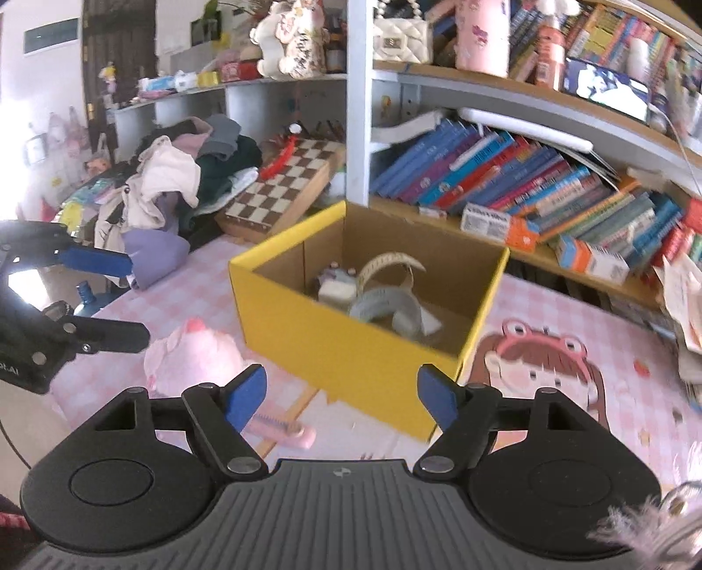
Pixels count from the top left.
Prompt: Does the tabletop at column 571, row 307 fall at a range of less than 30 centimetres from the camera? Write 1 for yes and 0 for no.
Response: 0

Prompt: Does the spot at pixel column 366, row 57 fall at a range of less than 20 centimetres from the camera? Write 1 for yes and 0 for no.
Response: 0

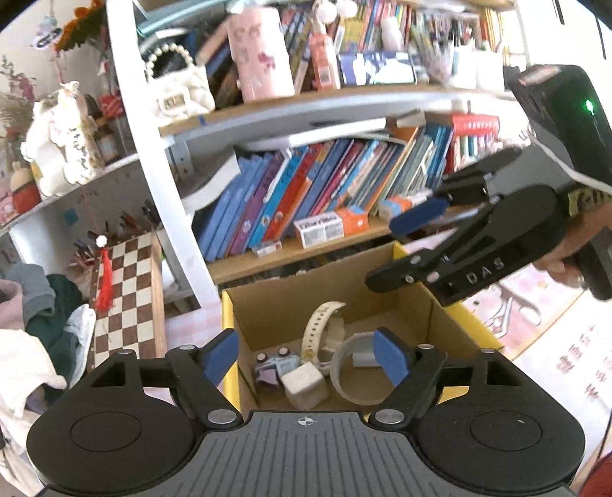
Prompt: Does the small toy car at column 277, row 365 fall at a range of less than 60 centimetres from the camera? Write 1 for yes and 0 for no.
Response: 1

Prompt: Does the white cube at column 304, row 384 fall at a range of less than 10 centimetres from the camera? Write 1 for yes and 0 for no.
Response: 0

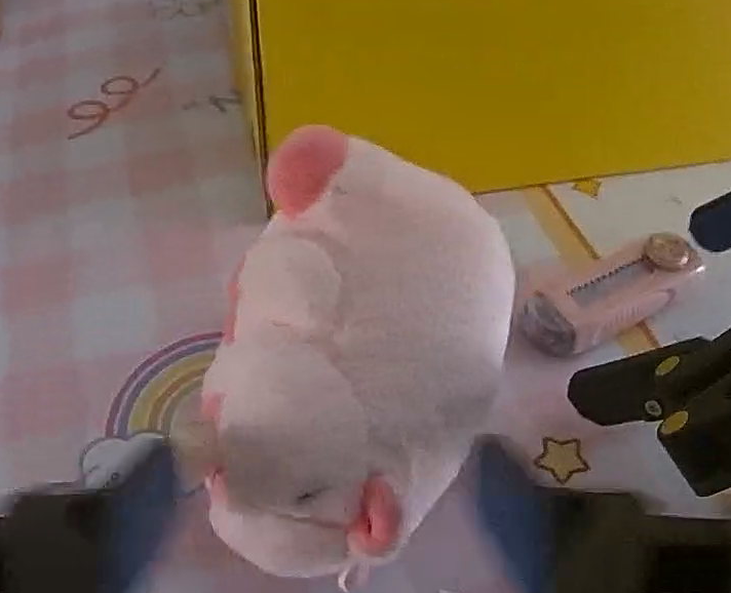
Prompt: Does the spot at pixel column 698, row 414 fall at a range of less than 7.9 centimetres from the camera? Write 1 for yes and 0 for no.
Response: 0

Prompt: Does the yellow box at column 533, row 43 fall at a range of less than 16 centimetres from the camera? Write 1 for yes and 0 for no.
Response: 0

